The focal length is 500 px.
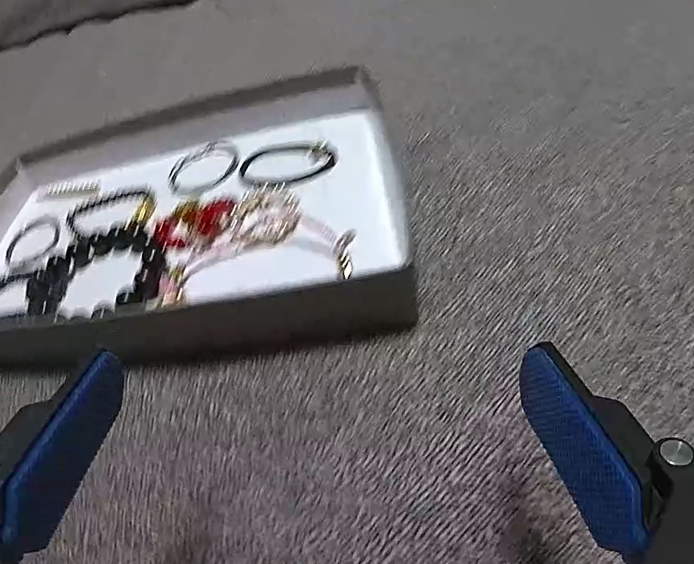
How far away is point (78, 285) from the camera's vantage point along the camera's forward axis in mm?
259

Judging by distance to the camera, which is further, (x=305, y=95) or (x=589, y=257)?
(x=305, y=95)

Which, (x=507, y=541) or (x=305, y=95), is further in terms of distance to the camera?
(x=305, y=95)

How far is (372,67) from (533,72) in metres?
0.135

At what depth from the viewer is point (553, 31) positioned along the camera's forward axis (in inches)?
15.59

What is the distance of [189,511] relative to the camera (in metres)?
0.159

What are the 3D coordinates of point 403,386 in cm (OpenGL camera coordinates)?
(2.1, -4.0, -18.5)

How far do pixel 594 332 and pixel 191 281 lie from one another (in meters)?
0.191

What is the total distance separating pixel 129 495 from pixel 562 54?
42.9 centimetres

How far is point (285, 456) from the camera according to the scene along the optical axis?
0.564 ft

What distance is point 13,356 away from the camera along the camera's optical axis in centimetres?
21.1

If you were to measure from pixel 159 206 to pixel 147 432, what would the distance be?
16.1cm

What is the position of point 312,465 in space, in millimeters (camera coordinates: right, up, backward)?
(-11, -66, -168)

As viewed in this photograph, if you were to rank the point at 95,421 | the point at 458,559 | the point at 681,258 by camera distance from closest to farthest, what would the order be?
the point at 95,421
the point at 458,559
the point at 681,258

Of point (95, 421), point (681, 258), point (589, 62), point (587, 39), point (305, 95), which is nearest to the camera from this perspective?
point (95, 421)

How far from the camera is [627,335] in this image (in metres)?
0.179

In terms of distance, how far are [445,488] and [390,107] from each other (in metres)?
0.263

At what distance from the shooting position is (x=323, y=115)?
0.329 meters

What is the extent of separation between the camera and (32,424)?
0.077 metres

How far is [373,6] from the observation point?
50.2 centimetres

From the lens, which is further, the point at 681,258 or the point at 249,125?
the point at 249,125

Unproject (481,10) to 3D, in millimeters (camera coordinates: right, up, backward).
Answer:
(149, 283, -456)

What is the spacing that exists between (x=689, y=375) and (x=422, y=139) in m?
0.211
